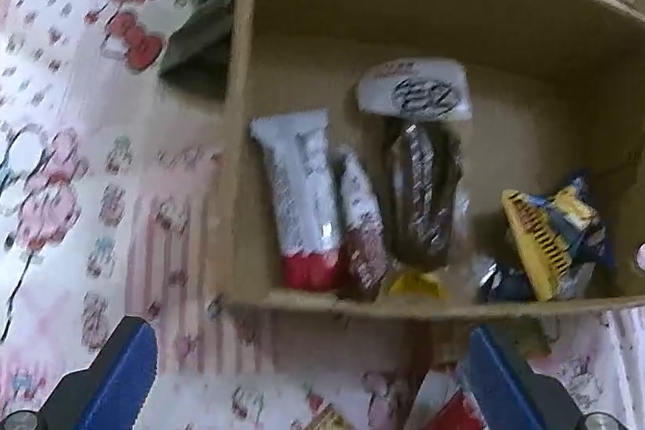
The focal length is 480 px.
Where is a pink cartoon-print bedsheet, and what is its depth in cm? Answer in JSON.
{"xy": [11, 183], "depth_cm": 24.8}
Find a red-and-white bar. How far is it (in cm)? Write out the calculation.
Position in the image: (300, 198)
Endpoints: (273, 206), (335, 199)
Size in the image = √((335 − 273)² + (206 − 199)²) = 62 px
Real size ≈ 3.4 cm
Depth = focal length × real size / size in the image = 480 × 3.4 / 62 = 26.3 cm
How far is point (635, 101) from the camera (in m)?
0.284
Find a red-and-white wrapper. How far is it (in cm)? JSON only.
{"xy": [443, 428], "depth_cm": 20.6}
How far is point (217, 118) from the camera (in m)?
0.301
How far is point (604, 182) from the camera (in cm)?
31.4
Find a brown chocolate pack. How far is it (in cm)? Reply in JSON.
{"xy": [420, 183], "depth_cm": 27.4}
